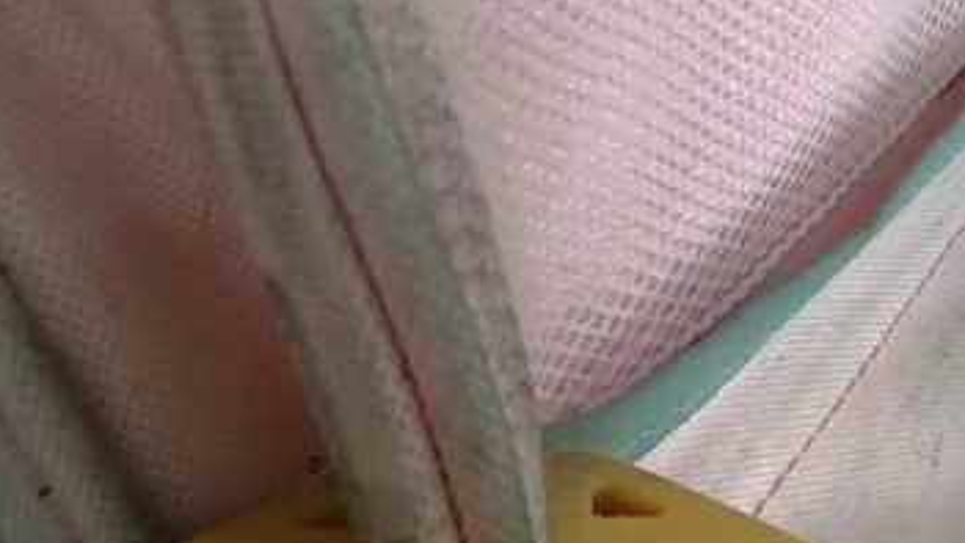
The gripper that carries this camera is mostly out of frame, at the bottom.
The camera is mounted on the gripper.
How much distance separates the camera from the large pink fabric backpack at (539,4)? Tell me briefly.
It's 3.3 inches away.
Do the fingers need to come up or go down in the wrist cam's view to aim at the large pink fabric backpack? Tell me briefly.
The answer is up.
